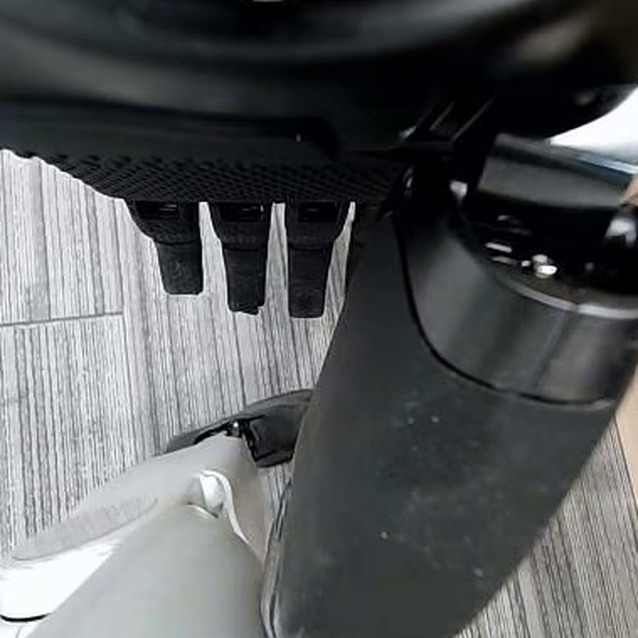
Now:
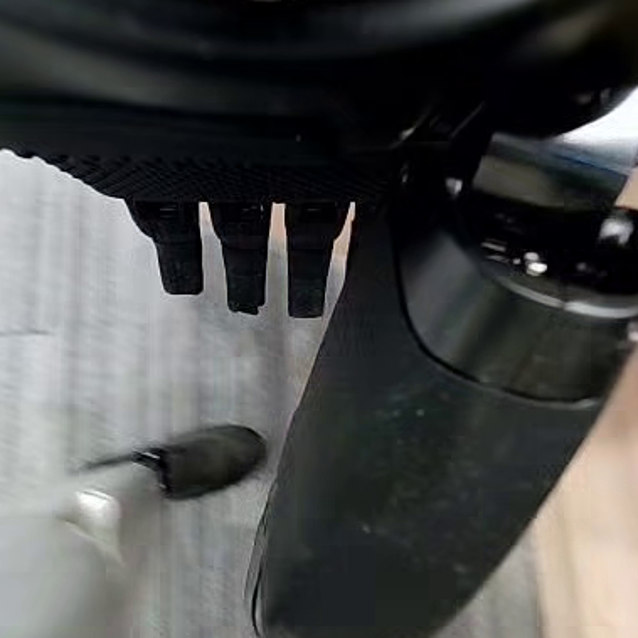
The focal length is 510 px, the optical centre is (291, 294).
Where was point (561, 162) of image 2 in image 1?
on the gripper
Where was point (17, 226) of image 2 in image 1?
[77, 210]
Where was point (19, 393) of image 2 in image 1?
[99, 373]
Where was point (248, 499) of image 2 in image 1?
hidden
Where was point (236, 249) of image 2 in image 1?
on the gripper
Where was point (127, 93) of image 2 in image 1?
on the gripper
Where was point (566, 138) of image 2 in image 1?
moved
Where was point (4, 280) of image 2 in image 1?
[71, 265]
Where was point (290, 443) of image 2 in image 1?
on the gripper
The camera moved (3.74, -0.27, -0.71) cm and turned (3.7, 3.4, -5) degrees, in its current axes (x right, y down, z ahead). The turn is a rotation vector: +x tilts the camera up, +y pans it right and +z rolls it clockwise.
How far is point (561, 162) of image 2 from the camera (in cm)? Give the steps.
In image 1: it moves with the camera, so can't triangulate
Depth ~ 5.8 cm
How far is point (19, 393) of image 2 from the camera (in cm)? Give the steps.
In image 1: (99, 373)
Lens distortion: small
Corrected for the turn = (99, 373) rotated by (-3.7, -3.4, 5) degrees = (53, 390)
Disparity in x = 53 - 19 = 34 px
Pixels from centre = 53 - 291 = -238 px
Depth = (focal length * move right - pixels from centre * move ahead) / disparity = (510 * 3.74 - (-238) * (-0.71)) / 34 = (1907.4 - 168.98) / 34 = 1738.42 / 34 = 51.1 cm
